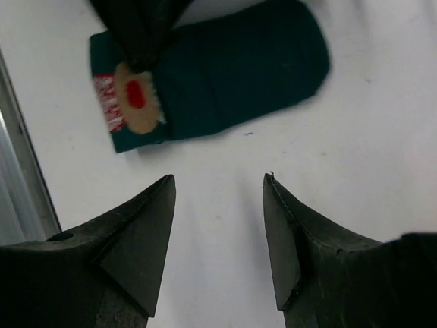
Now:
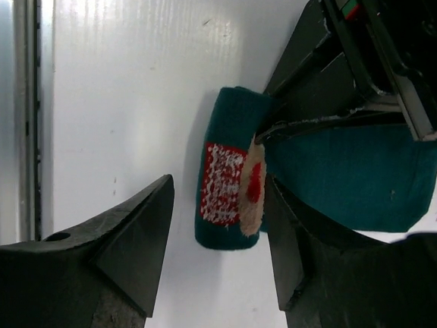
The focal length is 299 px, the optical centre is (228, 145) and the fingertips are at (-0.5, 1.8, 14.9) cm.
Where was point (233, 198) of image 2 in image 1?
[116, 108]
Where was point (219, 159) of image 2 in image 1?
[99, 86]
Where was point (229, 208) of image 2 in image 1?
[116, 115]
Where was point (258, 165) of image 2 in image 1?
[133, 82]
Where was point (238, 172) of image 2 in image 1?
[112, 89]
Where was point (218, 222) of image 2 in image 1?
[113, 128]
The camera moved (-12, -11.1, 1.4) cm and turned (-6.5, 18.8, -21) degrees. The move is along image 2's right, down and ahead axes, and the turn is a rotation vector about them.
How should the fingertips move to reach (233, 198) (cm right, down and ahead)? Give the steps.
Match in image 1: (116, 108)
Lens distortion: small
With the camera's turn undone = (116, 108) rotated by (6.5, -18.8, 21) degrees = (14, -5)
Parallax in x = 14 - 233 = -219 px
Pixels from centre = 14 - 228 = -214 px
Depth = (focal length × move right - pixels from centre × move ahead) / parallax = (299 × (-12) - (-214) × 1.4) / (-219) = (-3588 - (-299.6)) / (-219) = -3288.4 / (-219) = 15.0 cm
Right of the camera = (x - centre x) × depth / focal length = (233 - 228) × 15.0 / 299 = 0.3 cm
Down from the camera = (y - centre y) × depth / focal length = (198 - 145) × 15.0 / 299 = 2.7 cm
From the fingertips = (right, down, depth) - fingertips = (0.3, 2.7, 15.0) - (-0.5, 1.8, 14.9) = (0.8, 0.9, 0.1) cm
Between the fingers? yes
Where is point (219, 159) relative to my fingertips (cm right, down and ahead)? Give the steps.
Match in image 1: (99, 86)
Lens distortion: small
With the camera's turn undone = (99, 86) rotated by (6.5, -18.8, 21) degrees = (-1, -43)
Parallax in x = -1 - 219 = -220 px
Pixels from centre = -1 - 228 = -229 px
Depth = (focal length × move right - pixels from centre × move ahead) / parallax = (299 × (-12) - (-229) × 1.4) / (-220) = (-3588 - (-320.6)) / (-220) = -3267.4 / (-220) = 14.9 cm
Right of the camera = (x - centre x) × depth / focal length = (219 - 228) × 14.9 / 299 = -0.4 cm
Down from the camera = (y - centre y) × depth / focal length = (159 - 145) × 14.9 / 299 = 0.7 cm
From the fingertips = (right, down, depth) - fingertips = (-0.4, 0.7, 14.9) - (-0.5, 1.8, 14.9) = (0.1, -1.1, 0.0) cm
Between the fingers? maybe
